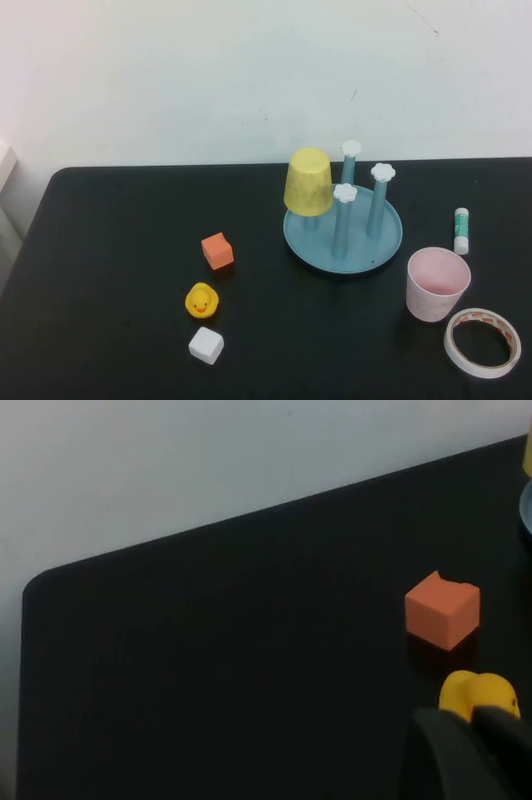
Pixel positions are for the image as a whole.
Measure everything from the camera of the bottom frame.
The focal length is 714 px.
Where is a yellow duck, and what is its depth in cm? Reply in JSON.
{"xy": [478, 695], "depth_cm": 45.8}
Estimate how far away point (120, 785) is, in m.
0.505
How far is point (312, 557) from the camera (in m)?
0.673
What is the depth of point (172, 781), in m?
0.498
